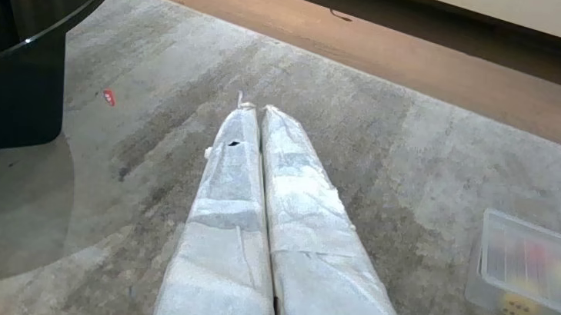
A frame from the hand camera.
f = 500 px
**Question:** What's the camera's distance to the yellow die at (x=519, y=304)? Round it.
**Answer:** 34 inches

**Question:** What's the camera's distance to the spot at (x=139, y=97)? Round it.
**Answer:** 46 inches

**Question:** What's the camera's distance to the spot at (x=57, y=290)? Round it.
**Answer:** 30 inches

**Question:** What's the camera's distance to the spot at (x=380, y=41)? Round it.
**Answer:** 62 inches

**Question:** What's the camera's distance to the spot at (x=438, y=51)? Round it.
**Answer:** 62 inches

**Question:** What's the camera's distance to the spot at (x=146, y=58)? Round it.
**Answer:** 51 inches

